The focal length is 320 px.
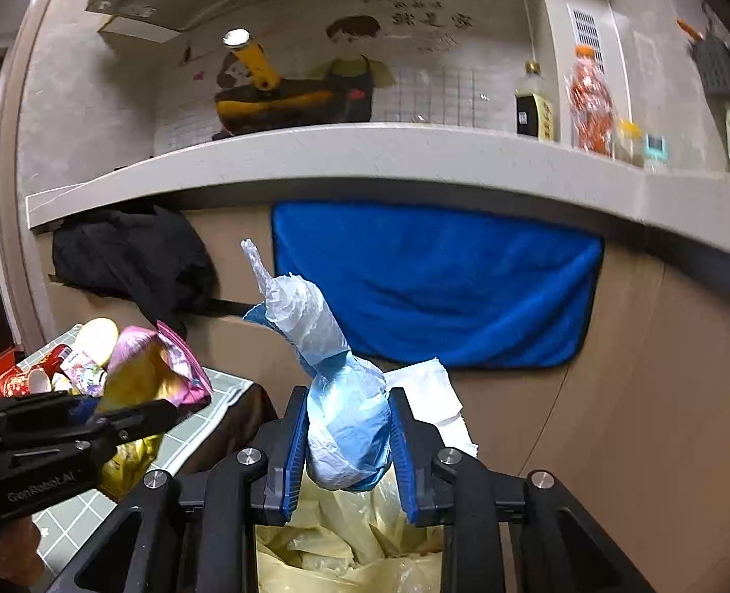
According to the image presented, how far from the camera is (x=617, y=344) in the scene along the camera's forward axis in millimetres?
267

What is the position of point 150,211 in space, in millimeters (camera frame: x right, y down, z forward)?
(-317, -133, 380)

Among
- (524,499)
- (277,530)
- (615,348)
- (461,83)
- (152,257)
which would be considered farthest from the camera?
(461,83)

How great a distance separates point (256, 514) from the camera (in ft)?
0.195

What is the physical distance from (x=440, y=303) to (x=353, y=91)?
2.492 feet

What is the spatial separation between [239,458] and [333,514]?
0.256 m

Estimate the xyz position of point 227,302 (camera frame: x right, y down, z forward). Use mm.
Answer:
(-190, 7, 408)

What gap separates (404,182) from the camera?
28.9 cm

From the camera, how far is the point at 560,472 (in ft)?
1.062

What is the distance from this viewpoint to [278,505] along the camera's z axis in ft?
0.201

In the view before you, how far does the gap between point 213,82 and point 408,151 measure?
40.99 inches

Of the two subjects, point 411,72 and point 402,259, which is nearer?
point 402,259

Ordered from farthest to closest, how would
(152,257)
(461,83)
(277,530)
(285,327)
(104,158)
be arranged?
(104,158), (461,83), (152,257), (277,530), (285,327)

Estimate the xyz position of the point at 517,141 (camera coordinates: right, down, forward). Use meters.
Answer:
(0.137, -0.139, 0.234)

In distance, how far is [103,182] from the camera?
14.63 inches

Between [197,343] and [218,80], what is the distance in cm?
97.0

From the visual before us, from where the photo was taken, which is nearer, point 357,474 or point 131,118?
point 357,474

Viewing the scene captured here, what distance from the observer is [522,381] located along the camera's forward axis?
32.8 cm

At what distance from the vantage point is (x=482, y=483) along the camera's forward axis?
64 mm

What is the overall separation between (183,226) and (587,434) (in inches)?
23.05

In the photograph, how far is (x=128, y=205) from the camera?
390 mm

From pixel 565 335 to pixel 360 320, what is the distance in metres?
0.229
